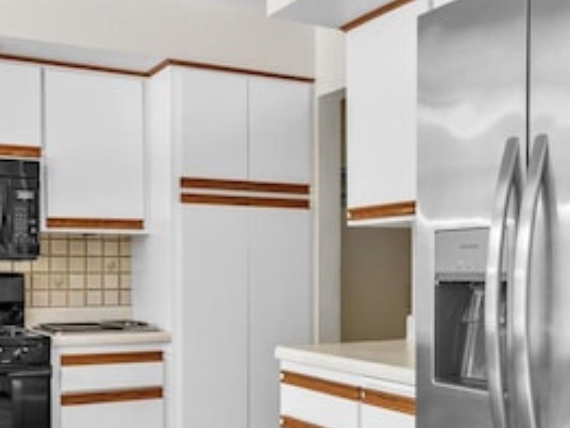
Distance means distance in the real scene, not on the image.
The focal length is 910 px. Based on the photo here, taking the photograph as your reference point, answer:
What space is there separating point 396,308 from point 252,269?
1318 mm

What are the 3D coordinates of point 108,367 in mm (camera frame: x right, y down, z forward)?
(-775, 686, 4090)

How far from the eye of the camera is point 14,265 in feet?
14.7

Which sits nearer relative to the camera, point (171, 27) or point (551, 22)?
point (551, 22)

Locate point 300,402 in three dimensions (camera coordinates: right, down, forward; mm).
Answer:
(55, 657, 3131)

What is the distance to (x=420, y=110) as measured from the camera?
2.16 m

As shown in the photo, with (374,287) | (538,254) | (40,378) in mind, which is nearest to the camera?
(538,254)

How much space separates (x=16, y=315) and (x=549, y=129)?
3.25 metres

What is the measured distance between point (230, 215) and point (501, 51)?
8.40ft

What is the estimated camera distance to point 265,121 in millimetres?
4461

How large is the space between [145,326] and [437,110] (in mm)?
2706

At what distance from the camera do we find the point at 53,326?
4.43 metres

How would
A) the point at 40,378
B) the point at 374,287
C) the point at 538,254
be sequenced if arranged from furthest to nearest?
the point at 374,287
the point at 40,378
the point at 538,254

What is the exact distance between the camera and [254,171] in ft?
14.5

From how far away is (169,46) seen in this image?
14.0ft

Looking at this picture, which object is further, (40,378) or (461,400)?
(40,378)

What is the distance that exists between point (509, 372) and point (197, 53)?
2.87 m

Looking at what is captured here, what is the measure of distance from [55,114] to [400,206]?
1.87m

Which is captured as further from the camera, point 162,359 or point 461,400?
point 162,359

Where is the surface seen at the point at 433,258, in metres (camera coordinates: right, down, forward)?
(0.35, 0.10, 2.09)

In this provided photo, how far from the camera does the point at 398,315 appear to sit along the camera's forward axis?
536cm

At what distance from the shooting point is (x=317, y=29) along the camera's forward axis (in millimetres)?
4616

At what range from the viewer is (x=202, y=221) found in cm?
427
